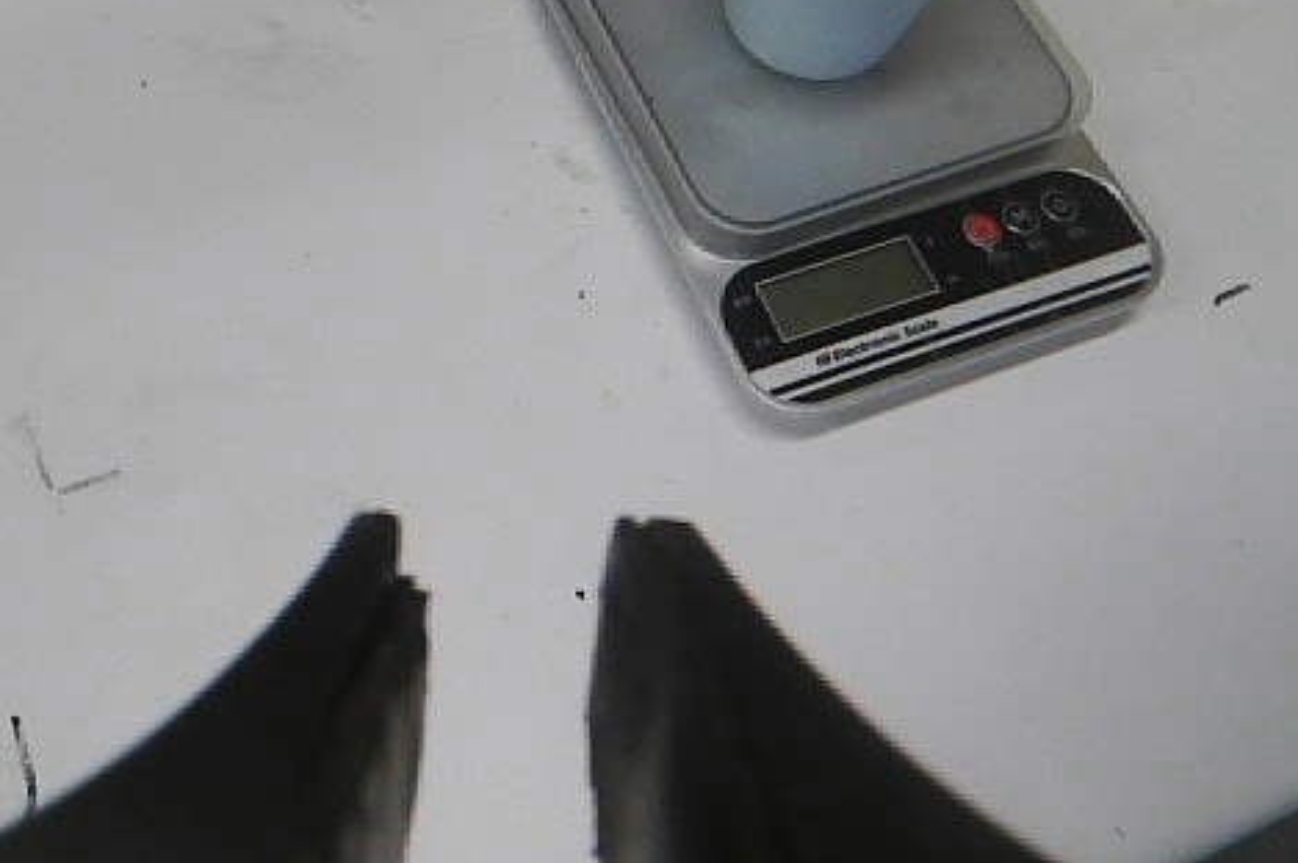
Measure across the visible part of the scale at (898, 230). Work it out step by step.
Physical size ≈ 14.8 cm
Edges: (650, 205), (1035, 9)
Size in pixels = √((1035 − 650)² + (205 − 9)²) = 432 px
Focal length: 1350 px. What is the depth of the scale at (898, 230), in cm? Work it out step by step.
Depth = focal length × physical size ÷ size in pixels = 1350 × 14.8 ÷ 432 = 46.2 cm
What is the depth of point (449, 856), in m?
0.35
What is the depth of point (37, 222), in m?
0.43
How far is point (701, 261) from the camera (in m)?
0.41
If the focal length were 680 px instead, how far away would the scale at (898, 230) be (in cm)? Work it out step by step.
Depth = focal length × physical size ÷ size in pixels = 680 × 14.8 ÷ 432 = 23.3 cm
